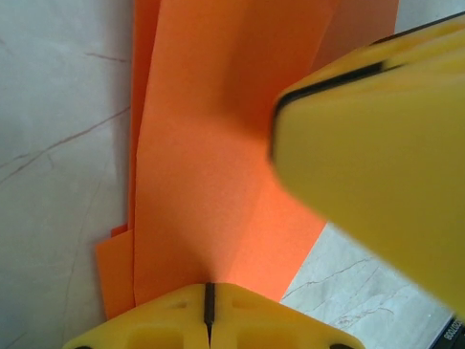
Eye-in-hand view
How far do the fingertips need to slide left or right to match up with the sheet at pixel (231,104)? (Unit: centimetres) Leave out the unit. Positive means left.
-0.4
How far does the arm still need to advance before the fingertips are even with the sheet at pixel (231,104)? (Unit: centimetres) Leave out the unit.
0.8
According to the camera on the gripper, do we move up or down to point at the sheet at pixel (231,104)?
up
